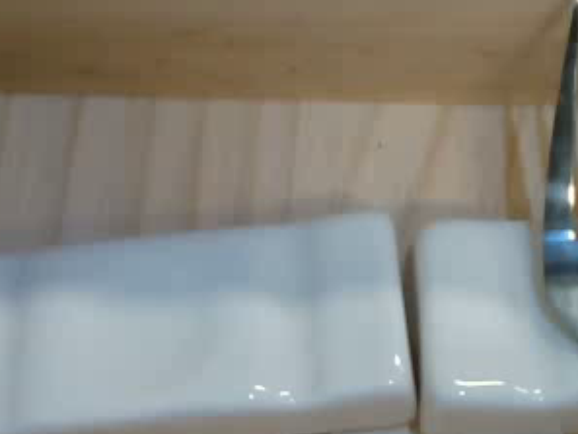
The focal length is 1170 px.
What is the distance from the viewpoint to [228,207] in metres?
0.26

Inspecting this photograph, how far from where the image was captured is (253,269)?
9.38 inches

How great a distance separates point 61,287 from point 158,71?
5.4 centimetres

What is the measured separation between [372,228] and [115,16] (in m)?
0.07

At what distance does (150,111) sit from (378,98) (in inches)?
2.06

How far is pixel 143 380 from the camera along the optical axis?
0.23m

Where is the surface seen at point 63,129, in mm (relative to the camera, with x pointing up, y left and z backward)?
(20, 51, -274)

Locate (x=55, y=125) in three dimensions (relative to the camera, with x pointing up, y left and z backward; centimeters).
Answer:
(2.1, 5.3, -27.5)

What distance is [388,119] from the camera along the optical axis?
0.27 meters

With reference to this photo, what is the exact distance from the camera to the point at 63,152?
272 mm

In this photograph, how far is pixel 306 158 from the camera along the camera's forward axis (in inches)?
10.45

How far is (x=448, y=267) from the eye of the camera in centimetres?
23.3

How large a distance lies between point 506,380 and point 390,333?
0.080 feet

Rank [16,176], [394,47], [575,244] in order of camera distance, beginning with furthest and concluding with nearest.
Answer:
[16,176] > [394,47] > [575,244]

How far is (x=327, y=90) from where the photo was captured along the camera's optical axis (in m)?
0.26

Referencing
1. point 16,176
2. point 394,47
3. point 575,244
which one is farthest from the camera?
point 16,176

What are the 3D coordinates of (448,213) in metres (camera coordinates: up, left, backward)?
(0.001, -0.035, -0.256)

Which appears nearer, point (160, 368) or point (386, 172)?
point (160, 368)

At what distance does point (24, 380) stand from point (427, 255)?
3.26 inches

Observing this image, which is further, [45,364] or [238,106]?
[238,106]

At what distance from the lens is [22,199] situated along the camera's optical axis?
26.9cm

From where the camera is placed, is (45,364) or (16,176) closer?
(45,364)
